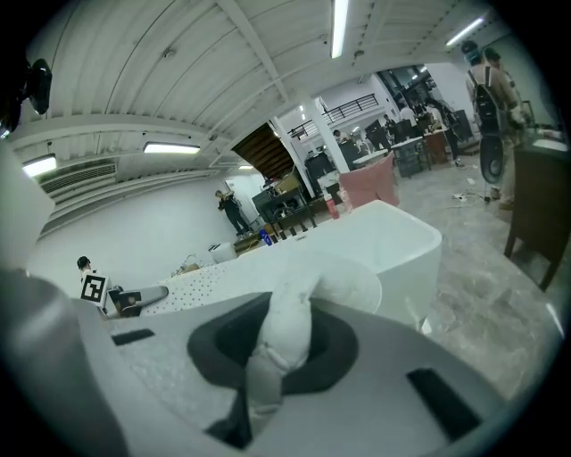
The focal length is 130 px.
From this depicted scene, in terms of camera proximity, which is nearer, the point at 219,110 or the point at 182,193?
the point at 219,110

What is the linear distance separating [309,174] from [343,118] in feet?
17.72

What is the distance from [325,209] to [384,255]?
284.8 centimetres

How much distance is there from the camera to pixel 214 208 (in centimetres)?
390.1

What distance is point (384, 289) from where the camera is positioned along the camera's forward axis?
1.454 feet

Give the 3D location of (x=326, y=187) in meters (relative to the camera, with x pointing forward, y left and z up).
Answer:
(2.544, -0.971, 0.809)

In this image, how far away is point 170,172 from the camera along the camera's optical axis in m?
2.56

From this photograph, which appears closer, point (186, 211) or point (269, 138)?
point (186, 211)

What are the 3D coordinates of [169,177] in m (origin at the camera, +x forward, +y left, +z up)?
(2.481, 2.464, 1.168)

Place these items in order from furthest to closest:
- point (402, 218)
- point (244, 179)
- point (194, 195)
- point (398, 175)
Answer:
point (244, 179) → point (194, 195) → point (398, 175) → point (402, 218)

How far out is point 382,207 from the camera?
2.662 feet

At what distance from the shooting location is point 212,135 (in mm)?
2153

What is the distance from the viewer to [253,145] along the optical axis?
3.64 meters

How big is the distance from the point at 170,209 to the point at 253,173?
4771 mm

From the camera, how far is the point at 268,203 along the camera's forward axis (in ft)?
9.81

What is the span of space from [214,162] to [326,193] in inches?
120.55

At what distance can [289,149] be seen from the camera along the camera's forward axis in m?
3.25

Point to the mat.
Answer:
(281,344)
